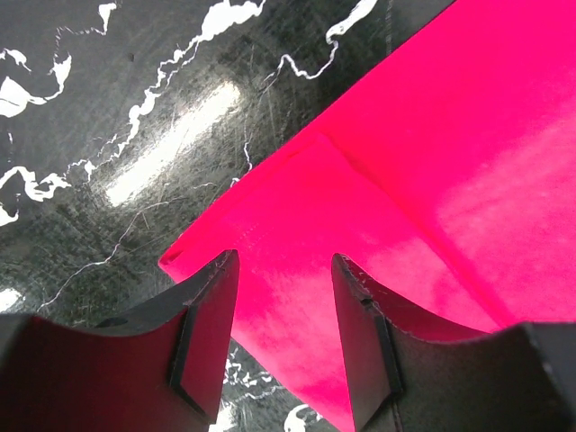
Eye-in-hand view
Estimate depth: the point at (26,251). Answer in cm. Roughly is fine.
Approx. 19 cm.
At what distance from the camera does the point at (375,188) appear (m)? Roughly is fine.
Approx. 0.17 m.
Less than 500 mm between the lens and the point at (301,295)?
Yes.
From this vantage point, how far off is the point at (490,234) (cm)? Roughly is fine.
Approx. 18 cm.
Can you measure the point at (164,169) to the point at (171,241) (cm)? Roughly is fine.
Approx. 4 cm.
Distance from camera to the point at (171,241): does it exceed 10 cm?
Yes.
